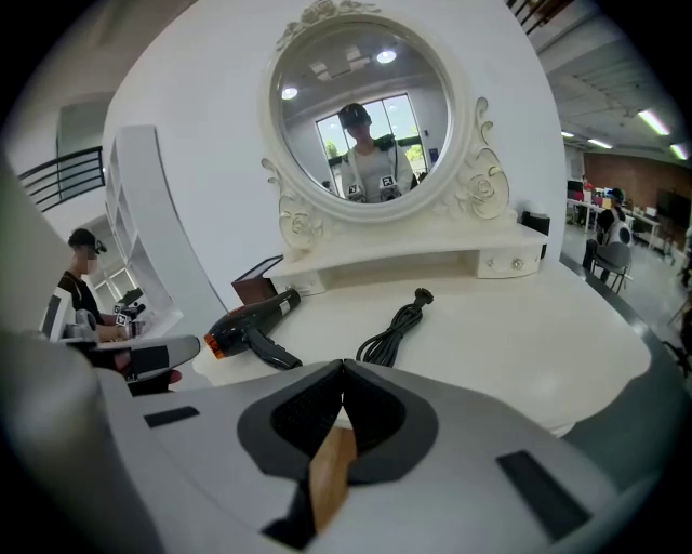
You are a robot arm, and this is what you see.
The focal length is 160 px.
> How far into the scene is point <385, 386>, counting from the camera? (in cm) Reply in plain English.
It's about 7.0 cm away.
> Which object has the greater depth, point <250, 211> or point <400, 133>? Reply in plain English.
Looks like point <250, 211>.
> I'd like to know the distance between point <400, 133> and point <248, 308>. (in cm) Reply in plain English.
Approximately 56.0 cm.
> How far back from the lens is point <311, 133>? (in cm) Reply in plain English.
36.2 cm.
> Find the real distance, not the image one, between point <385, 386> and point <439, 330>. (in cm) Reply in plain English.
Roughly 21.9 cm.
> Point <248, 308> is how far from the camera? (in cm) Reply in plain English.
Roughly 31.7 cm from the viewpoint.
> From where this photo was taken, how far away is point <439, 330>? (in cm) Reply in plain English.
Roughly 24.0 cm.
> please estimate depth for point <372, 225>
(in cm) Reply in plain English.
Maybe 41.9 cm.
